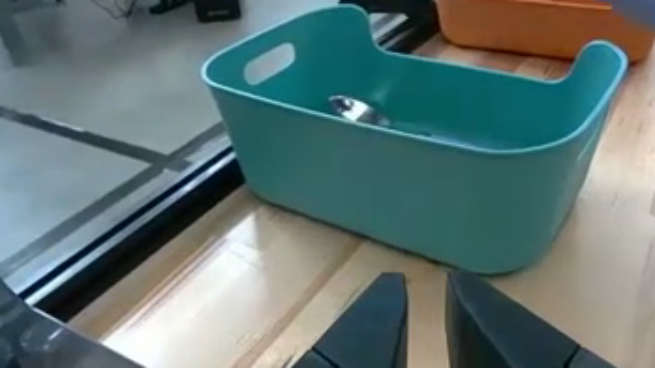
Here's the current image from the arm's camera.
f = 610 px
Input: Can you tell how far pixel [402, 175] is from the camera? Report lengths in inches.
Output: 10.6 in.
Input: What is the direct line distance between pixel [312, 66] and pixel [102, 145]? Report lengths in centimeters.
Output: 210.7 cm.
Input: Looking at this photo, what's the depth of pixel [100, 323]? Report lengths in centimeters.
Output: 28.9 cm.
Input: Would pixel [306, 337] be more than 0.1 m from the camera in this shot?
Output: Yep.
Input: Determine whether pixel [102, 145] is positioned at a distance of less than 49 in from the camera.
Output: Nope.
